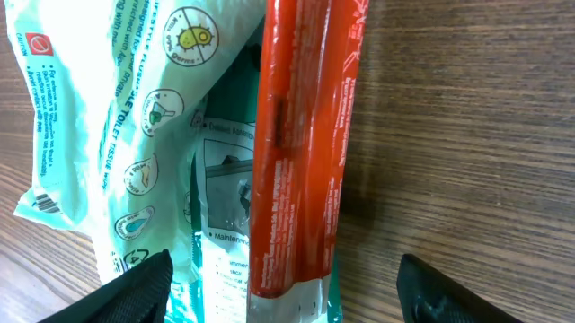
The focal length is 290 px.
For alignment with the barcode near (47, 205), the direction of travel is left.
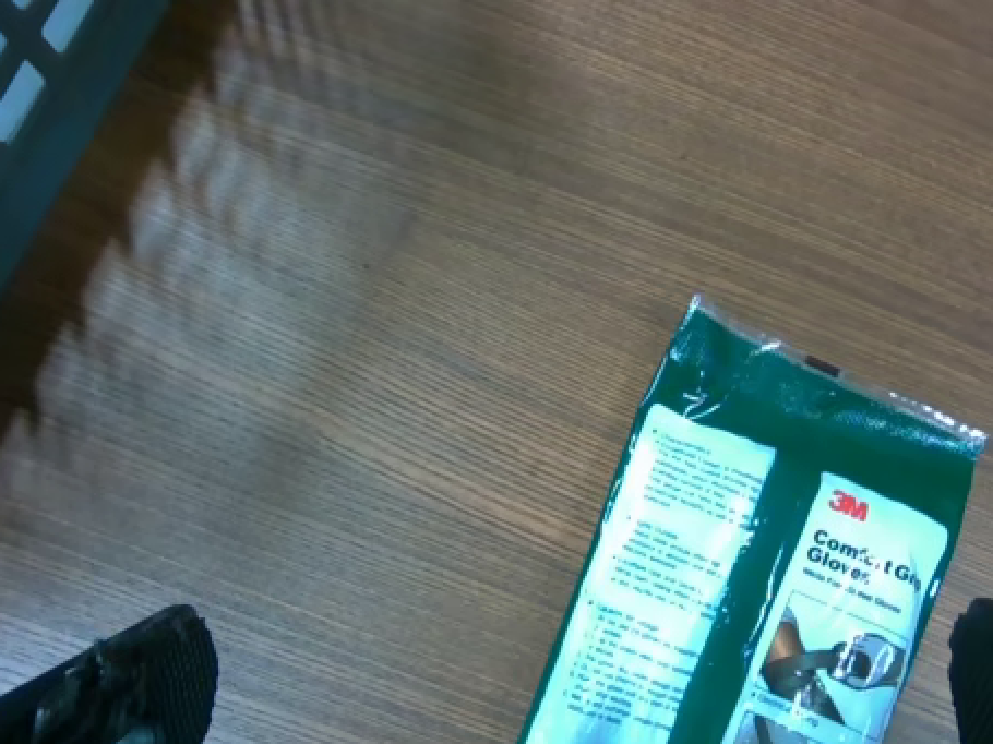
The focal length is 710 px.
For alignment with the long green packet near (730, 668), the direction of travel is right.
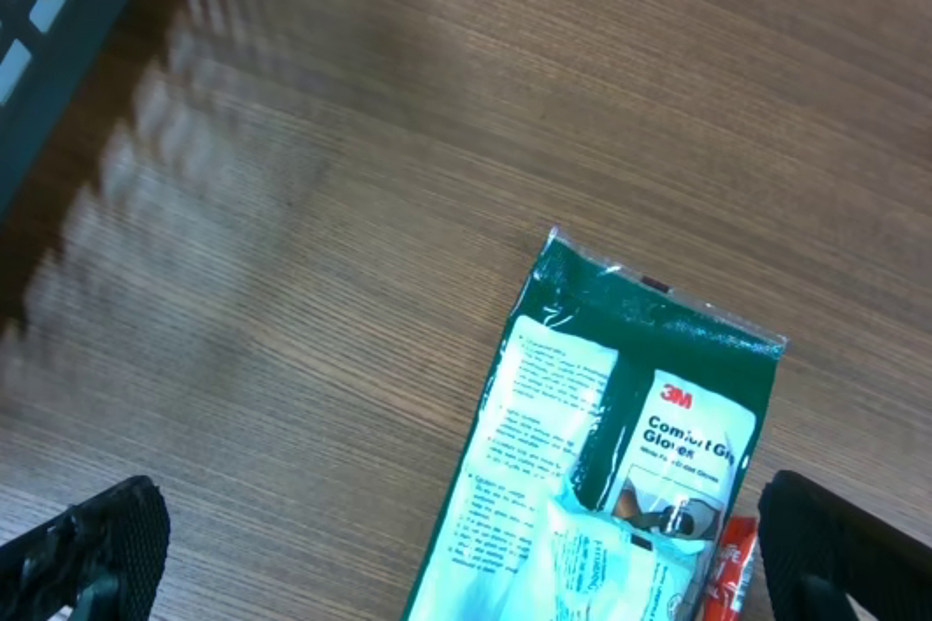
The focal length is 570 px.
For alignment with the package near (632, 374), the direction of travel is right.
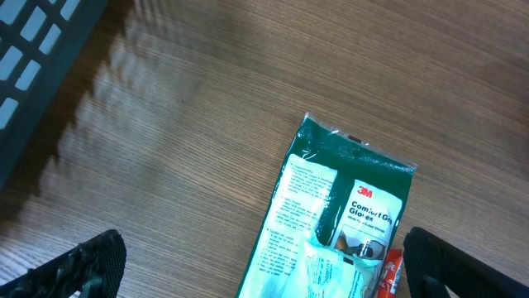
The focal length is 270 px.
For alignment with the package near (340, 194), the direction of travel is right.
